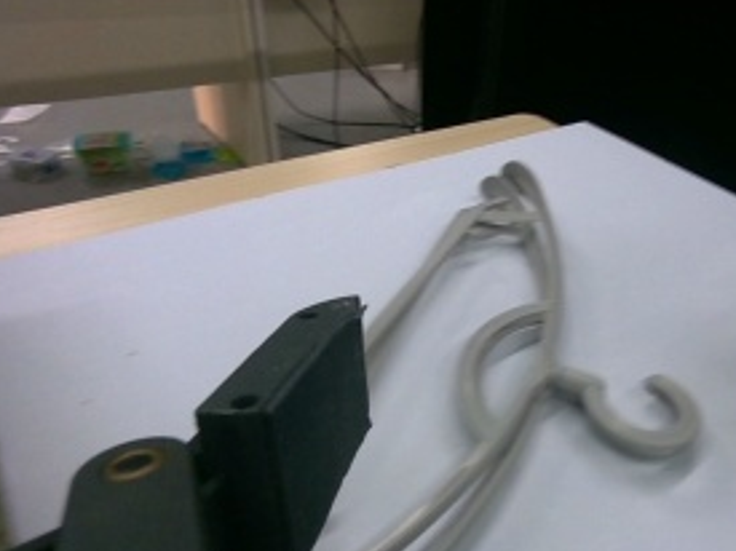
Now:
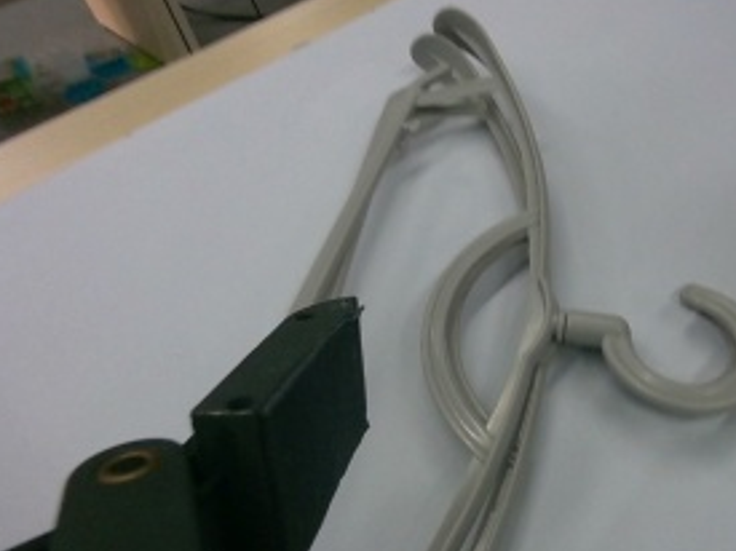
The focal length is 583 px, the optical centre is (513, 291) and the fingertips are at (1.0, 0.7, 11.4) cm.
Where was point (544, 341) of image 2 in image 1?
[542, 384]
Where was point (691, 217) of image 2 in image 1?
[667, 334]
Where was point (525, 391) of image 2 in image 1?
[523, 415]
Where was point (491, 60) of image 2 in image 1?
[538, 200]
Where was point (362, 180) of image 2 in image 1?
[430, 261]
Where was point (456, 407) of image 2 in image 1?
[472, 414]
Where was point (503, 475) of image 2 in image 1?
[497, 464]
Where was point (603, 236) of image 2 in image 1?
[598, 332]
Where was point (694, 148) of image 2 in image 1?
[679, 290]
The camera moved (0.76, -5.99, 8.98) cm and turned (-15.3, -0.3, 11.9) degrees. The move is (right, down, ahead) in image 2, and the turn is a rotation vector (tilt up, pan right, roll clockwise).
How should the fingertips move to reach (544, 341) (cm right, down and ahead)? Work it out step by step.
Match in image 1: (542, 384)
Lens distortion: small
Without the rotation = (542, 384) rotated by (15.3, 0.3, -11.9) degrees = (547, 220)
Shift in y = 220 - 341 = -121 px
Pixels from centre = 220 - 291 = -71 px
Depth = (focal length * move down - pixels from centre * move ahead) / shift = (583 * (-5.99) - (-71) * 8.98) / (-121) = (-3492.17 - (-637.58)) / (-121) = -2854.59 / (-121) = 23.6 cm
Right of the camera = (x - centre x) * depth / focal length = (544 - 513) * 23.6 / 583 = 1.3 cm
Down from the camera = (y - centre y) * depth / focal length = (341 - 291) * 23.6 / 583 = 2.0 cm
From the fingertips = (right, down, depth) - fingertips = (1.3, 2.0, 23.6) - (1.0, 0.7, 11.4) = (0.3, 1.3, 12.2) cm
Is that point where the fingertips would close? no
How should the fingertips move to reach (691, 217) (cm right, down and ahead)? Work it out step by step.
Match in image 1: (667, 334)
Lens distortion: small
Without the rotation = (667, 334) rotated by (15.3, 0.3, -11.9) degrees = (663, 144)
Shift in y = 144 - 217 = -73 px
Pixels from centre = 144 - 291 = -147 px
Depth = (focal length * move down - pixels from centre * move ahead) / shift = (583 * (-5.99) - (-147) * 8.98) / (-73) = (-3492.17 - (-1320.06)) / (-73) = -2172.11 / (-73) = 29.8 cm
Right of the camera = (x - centre x) * depth / focal length = (691 - 513) * 29.8 / 583 = 9.1 cm
Down from the camera = (y - centre y) * depth / focal length = (217 - 291) * 29.8 / 583 = -3.8 cm
From the fingertips = (right, down, depth) - fingertips = (9.1, -3.8, 29.8) - (1.0, 0.7, 11.4) = (8.1, -4.5, 18.4) cm
Is that point where the fingertips would close? no
